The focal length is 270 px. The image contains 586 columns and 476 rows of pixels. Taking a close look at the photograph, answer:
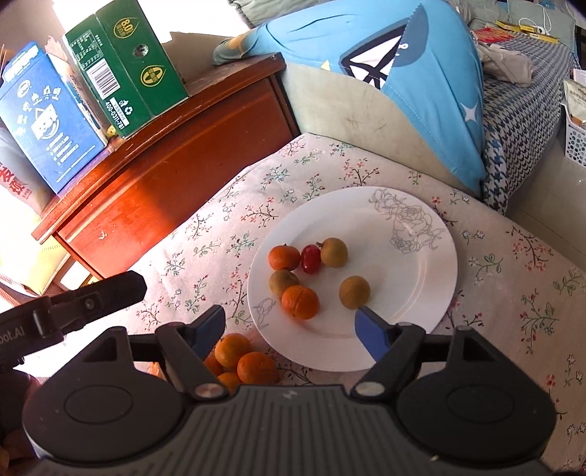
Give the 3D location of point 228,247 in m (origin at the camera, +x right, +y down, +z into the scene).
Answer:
(-0.079, 0.001, 0.352)

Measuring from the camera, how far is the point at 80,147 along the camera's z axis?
348 mm

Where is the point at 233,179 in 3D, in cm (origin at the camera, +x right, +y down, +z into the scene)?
(-9.5, -11.4, 44.9)

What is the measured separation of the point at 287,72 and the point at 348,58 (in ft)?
0.516

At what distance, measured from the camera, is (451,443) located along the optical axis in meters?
0.035

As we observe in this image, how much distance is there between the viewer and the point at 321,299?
247mm

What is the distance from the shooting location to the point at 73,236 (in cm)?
33.8

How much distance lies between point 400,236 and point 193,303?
0.245 meters

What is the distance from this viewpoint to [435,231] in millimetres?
231

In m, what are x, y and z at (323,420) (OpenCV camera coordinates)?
(0.007, 0.036, 0.047)

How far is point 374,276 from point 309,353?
0.092 m

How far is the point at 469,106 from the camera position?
0.197 m

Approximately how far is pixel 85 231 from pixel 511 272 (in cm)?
55.3

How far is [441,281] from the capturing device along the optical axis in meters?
0.202

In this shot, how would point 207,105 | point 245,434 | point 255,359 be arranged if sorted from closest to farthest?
1. point 245,434
2. point 255,359
3. point 207,105

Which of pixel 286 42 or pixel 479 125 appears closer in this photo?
pixel 479 125

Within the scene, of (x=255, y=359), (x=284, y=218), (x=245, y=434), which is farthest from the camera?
(x=284, y=218)

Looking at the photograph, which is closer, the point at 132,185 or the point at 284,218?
the point at 284,218

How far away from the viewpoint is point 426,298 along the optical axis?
0.661 feet

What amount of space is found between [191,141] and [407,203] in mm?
318

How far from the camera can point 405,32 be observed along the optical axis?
0.585ft

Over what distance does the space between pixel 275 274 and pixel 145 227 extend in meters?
0.277

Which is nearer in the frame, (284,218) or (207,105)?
(284,218)
